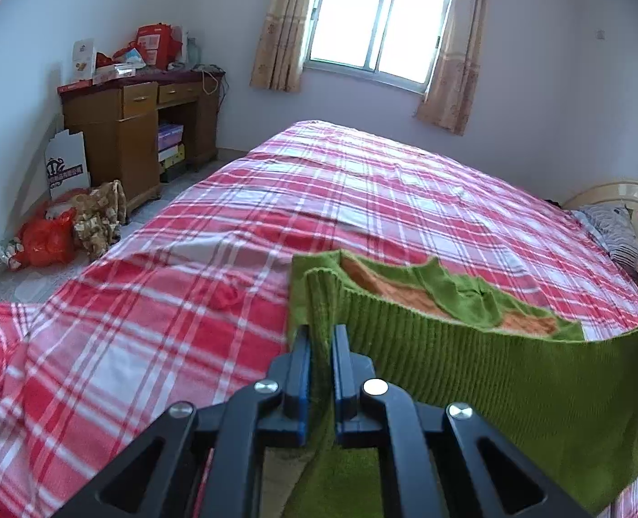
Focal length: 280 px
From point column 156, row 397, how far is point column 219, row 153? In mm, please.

Approximately 2294 millimetres.

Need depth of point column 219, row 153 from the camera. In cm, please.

Somewhere near 209 centimetres.

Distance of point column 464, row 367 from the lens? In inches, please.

Approximately 5 inches.

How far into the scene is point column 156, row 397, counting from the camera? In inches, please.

About 6 inches from the camera.

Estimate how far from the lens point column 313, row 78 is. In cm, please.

I'd say 173 centimetres.

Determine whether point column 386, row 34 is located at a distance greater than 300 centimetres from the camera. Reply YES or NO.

NO

